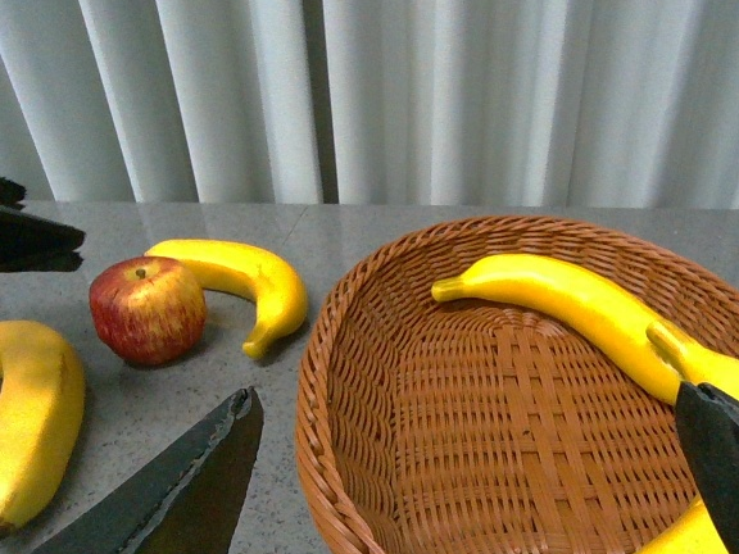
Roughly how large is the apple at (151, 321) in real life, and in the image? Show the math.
True size ≈ 7.5 cm
Edge pixels: (136, 258), (162, 363)
Size in the image = √((162 − 136)² + (363 − 258)²) = 108 px
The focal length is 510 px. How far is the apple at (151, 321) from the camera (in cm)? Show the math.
Depth = focal length × true size / size in the image = 510 × 7.5 / 108 = 35.4 cm
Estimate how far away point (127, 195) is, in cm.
65.5
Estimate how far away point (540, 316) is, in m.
0.384
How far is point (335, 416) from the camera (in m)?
0.243
